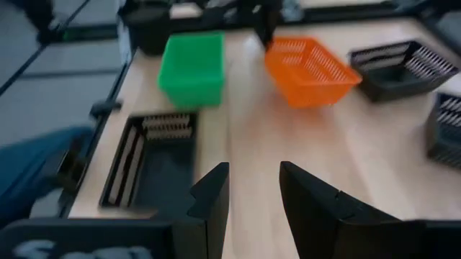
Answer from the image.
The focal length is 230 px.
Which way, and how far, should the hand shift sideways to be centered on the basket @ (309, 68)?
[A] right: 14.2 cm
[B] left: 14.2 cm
A
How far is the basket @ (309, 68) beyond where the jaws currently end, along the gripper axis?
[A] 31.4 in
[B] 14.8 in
B
